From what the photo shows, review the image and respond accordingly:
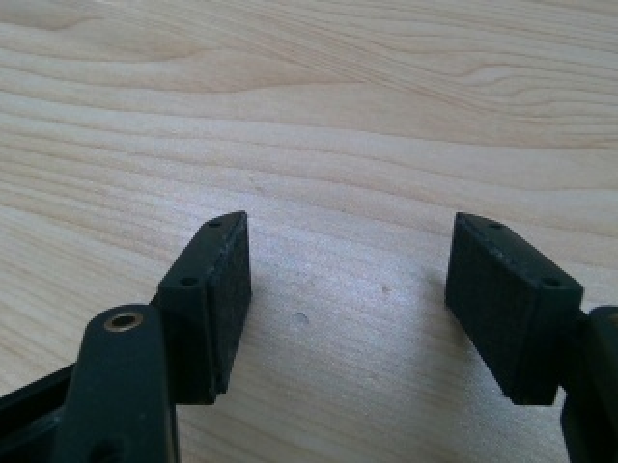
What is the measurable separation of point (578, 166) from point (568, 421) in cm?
9.0

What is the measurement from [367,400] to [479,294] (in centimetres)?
3.6

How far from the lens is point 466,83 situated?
5.68 inches

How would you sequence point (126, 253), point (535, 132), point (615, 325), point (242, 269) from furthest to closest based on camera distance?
point (535, 132) → point (126, 253) → point (242, 269) → point (615, 325)

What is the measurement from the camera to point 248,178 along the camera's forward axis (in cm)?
12.4

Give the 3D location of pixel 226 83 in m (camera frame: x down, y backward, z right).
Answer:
(-0.051, -0.144, -0.028)

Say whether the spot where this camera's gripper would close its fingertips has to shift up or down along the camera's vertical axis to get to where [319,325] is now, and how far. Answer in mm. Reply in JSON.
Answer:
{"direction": "down", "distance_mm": 20}

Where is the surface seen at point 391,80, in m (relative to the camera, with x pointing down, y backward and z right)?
(-0.053, -0.145, 0.029)

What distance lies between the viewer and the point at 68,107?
0.455 feet

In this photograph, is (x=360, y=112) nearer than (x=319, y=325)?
No

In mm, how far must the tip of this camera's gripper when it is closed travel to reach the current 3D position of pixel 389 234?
14

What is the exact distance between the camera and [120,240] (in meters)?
0.115

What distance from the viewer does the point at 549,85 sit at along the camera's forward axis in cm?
14.4

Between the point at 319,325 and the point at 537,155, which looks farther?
the point at 537,155

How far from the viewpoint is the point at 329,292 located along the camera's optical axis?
10.7cm

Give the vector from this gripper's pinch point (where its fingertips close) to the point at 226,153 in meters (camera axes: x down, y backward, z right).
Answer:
(-0.028, -0.019, -0.035)

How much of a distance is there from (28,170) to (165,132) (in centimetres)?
4.2

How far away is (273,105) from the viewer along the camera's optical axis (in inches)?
5.48

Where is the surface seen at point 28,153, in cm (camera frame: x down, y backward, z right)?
(-2.4, -12.9, -8.8)

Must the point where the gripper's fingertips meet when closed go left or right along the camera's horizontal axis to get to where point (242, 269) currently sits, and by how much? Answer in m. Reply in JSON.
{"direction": "left", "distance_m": 0.023}

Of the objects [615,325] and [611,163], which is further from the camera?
[611,163]

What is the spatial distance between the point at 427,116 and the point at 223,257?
9.4cm

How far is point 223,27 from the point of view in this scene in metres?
0.159

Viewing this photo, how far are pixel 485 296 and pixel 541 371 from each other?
0.016 metres

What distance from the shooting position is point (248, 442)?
90 mm

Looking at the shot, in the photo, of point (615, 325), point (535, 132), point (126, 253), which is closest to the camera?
point (615, 325)

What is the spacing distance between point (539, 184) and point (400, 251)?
0.163 ft
